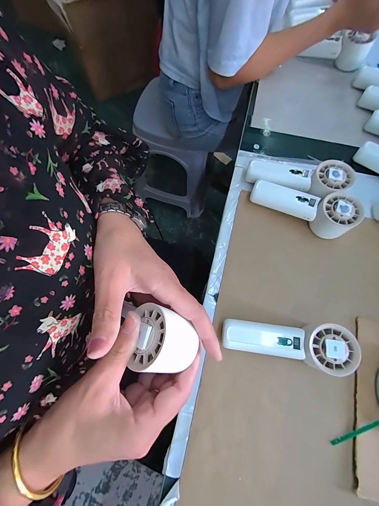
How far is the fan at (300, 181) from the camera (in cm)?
36.7
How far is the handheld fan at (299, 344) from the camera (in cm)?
29.1
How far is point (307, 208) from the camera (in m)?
0.327
